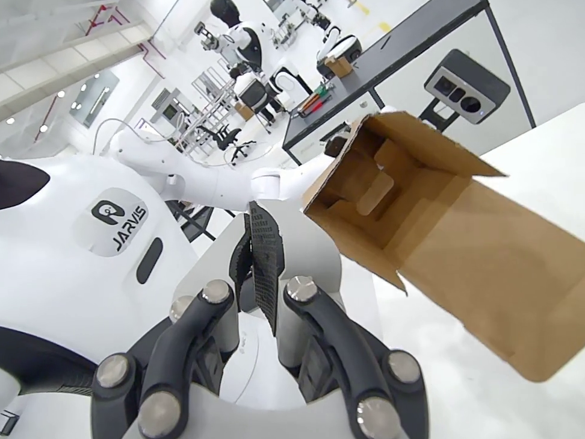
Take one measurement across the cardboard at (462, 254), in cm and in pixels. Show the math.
Actual span ≈ 7.6 cm
Edges: (432, 300), (502, 196)
Span in the image = √((502 - 432)² + (300 - 196)²) = 125 px
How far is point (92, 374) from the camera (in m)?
0.310
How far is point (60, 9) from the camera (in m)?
4.825
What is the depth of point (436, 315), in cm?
54.7
